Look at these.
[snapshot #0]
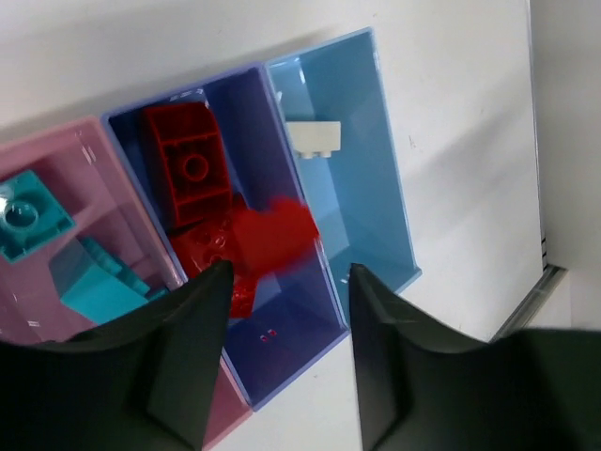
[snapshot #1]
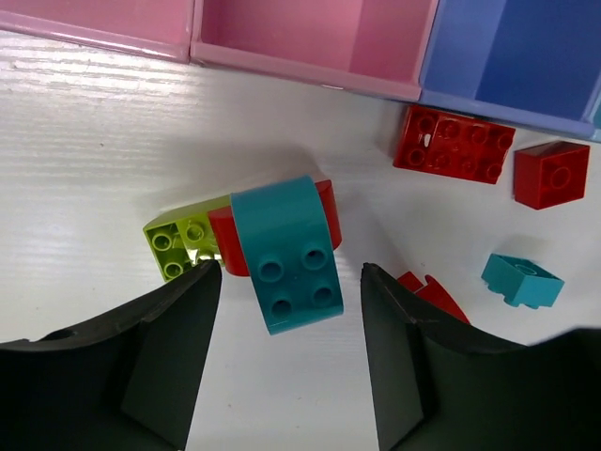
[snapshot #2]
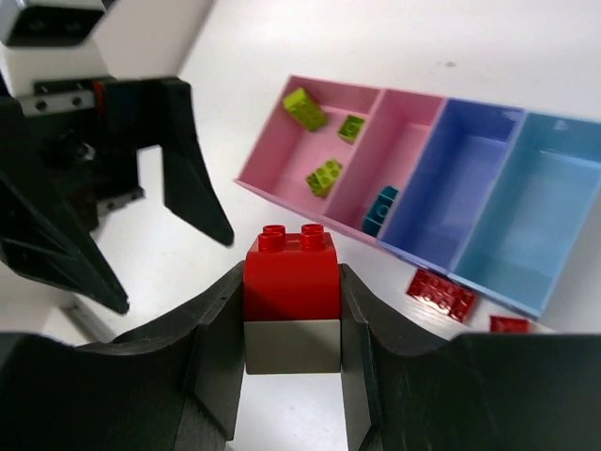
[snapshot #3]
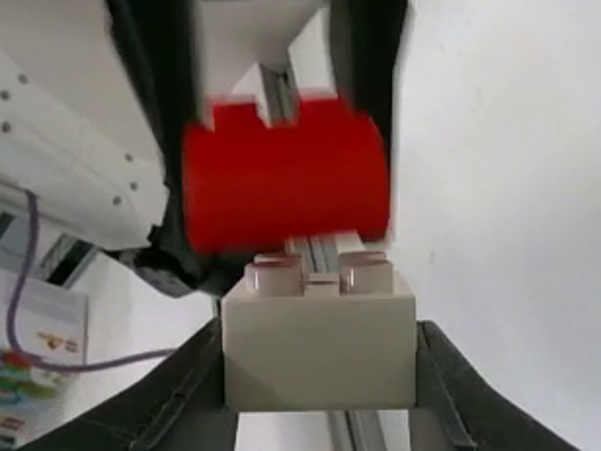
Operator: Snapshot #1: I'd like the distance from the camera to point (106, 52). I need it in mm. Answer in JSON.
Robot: {"estimate_mm": 164}
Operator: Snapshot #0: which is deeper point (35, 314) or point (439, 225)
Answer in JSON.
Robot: {"estimate": "point (439, 225)"}
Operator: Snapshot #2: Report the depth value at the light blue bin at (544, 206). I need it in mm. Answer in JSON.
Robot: {"estimate_mm": 356}
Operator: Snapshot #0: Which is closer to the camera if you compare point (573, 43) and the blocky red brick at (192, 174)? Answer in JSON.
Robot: {"estimate": "blocky red brick at (192, 174)"}
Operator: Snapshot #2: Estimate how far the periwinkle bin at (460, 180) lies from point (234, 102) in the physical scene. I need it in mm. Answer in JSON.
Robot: {"estimate_mm": 429}
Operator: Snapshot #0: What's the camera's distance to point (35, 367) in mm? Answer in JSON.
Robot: {"estimate_mm": 46}
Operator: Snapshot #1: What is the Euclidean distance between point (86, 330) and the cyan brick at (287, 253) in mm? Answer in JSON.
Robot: {"estimate_mm": 70}
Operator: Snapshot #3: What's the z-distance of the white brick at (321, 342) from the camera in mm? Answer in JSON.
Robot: {"estimate_mm": 130}
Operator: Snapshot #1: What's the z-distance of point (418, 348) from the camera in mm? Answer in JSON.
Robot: {"estimate_mm": 71}
